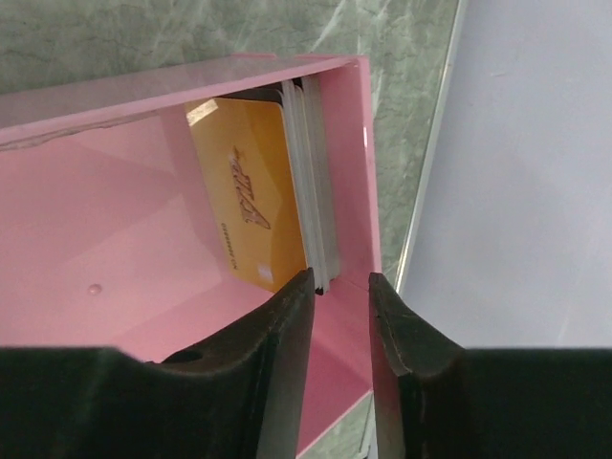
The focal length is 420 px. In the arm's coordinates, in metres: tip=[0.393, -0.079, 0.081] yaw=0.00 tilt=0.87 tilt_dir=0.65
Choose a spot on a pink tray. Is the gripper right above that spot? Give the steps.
Pink tray: at (78, 217)
Where the gripper would land: (302, 259)
Error right in the picture ~ -0.063 m
Error up in the picture ~ 0.021 m
Picture right, in the arm's axes = (cos(yaw), sin(yaw)) = (cos(0.00), sin(0.00)) = (1.000, 0.000)
Picture up, in the arm's axes = (-sin(yaw), cos(yaw)) = (0.000, 1.000)
Move = error right * picture right + error up * picture up = -0.063 * (1.000, 0.000) + 0.021 * (0.000, 1.000) = (-0.063, 0.021) m
New position = tip + move = (0.393, -0.079) + (-0.063, 0.021) = (0.330, -0.058) m
Length of the move = sqrt((-0.063)**2 + 0.021**2) = 0.066 m
Lined up (within 0.02 m)? 0.066 >= 0.02, so no
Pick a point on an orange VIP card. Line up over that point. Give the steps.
Orange VIP card: at (236, 124)
Where the gripper would land: (302, 259)
Error right in the picture ~ -0.013 m
Error up in the picture ~ 0.052 m
Picture right, in the arm's axes = (cos(yaw), sin(yaw)) = (cos(0.00), sin(0.00)) = (1.000, 0.000)
Picture up, in the arm's axes = (-sin(yaw), cos(yaw)) = (0.000, 1.000)
Move = error right * picture right + error up * picture up = -0.013 * (1.000, 0.000) + 0.052 * (0.000, 1.000) = (-0.013, 0.052) m
New position = tip + move = (0.393, -0.079) + (-0.013, 0.052) = (0.380, -0.027) m
Length of the move = sqrt((-0.013)**2 + 0.052**2) = 0.054 m
Already lined up (within 0.02 m)? 0.054 >= 0.02, so no
